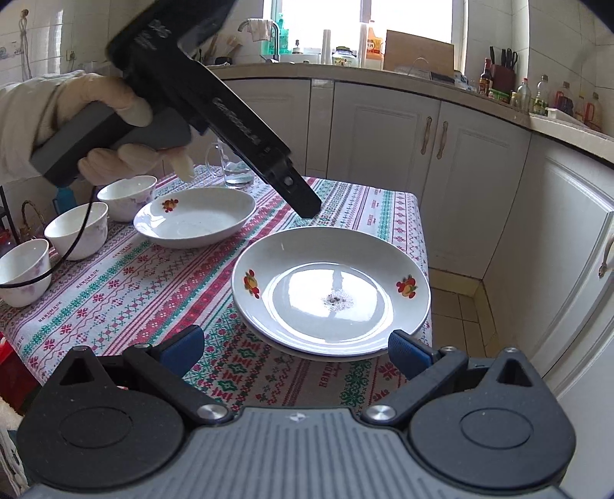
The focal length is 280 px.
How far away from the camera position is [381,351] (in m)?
0.184

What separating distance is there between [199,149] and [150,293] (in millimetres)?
1080

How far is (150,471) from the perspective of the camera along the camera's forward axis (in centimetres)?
3.5

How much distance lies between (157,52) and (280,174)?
0.102 metres

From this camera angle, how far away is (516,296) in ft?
2.404

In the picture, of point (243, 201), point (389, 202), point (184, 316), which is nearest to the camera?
point (184, 316)

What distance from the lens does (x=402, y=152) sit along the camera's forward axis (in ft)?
3.028

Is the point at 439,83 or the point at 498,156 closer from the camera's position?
the point at 439,83

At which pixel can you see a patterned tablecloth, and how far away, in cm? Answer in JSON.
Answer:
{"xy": [127, 292], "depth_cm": 28.2}

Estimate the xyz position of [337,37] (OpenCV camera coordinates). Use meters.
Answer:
(0.203, -1.133, 1.088)

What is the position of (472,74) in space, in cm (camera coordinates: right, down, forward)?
(85.3, -92.2, 96.1)

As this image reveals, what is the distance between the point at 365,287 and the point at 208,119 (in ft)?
0.727

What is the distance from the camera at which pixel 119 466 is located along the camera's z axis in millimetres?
34

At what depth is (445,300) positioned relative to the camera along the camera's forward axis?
108.3cm

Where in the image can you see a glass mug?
[230,169]

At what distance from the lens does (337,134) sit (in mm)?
968

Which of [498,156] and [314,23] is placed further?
[314,23]

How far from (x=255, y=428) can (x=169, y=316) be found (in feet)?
0.775

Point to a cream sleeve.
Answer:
(27,115)

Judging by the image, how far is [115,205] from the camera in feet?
1.241

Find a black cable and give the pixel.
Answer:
(70,250)
